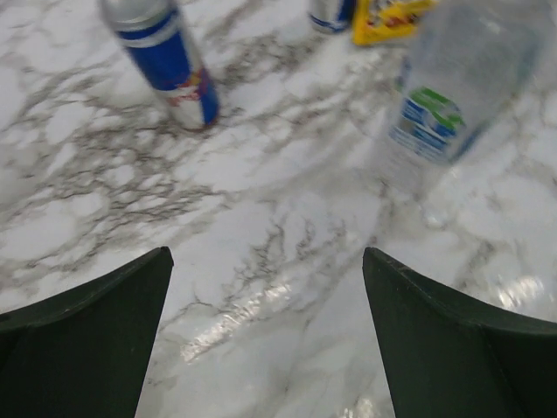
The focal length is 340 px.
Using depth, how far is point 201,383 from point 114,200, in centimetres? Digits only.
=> 18.8
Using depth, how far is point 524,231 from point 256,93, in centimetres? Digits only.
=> 27.8
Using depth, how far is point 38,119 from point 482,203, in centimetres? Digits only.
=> 45.7
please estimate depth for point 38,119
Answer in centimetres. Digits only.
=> 37.4
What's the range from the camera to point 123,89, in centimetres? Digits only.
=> 37.4
